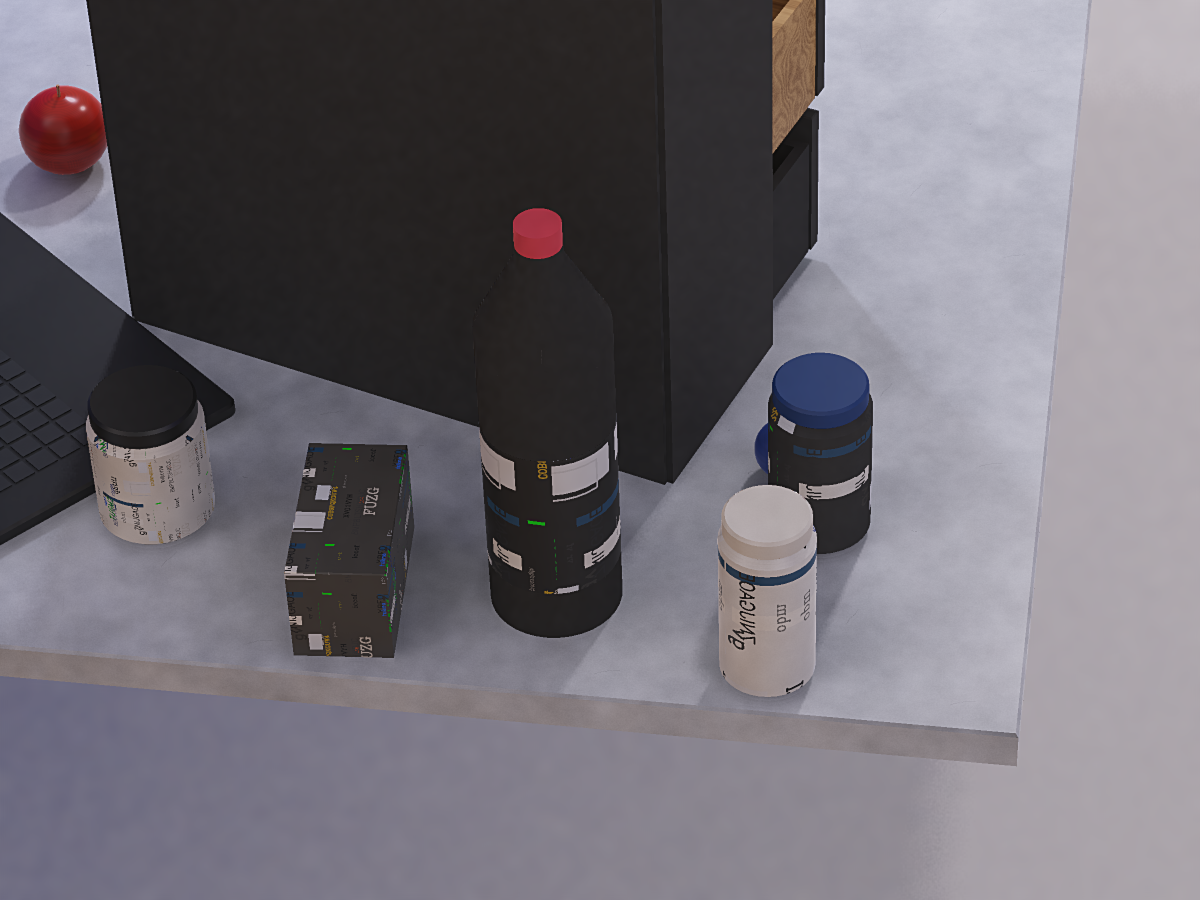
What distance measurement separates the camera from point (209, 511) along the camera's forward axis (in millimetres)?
2574

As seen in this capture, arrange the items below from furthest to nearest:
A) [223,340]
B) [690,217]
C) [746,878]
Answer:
[746,878] → [223,340] → [690,217]

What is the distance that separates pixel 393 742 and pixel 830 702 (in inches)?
50.77

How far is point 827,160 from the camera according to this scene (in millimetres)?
2866

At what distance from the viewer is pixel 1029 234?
2791 millimetres

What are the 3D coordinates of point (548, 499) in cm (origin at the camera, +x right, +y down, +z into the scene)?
(-3.3, 3.1, 240.6)

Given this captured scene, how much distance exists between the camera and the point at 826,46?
9.768 ft

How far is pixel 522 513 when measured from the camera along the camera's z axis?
7.935ft

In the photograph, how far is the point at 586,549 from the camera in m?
2.443

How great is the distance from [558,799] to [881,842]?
0.311 m

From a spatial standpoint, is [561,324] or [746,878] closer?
[561,324]

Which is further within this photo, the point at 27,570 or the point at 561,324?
the point at 27,570

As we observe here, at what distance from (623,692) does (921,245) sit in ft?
1.666

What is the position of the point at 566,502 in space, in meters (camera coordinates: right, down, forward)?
(-0.021, 0.033, 2.409)

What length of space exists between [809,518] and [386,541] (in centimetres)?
28.3

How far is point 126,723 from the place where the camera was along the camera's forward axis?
370.1 cm

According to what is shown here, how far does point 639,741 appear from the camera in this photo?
3.661 m
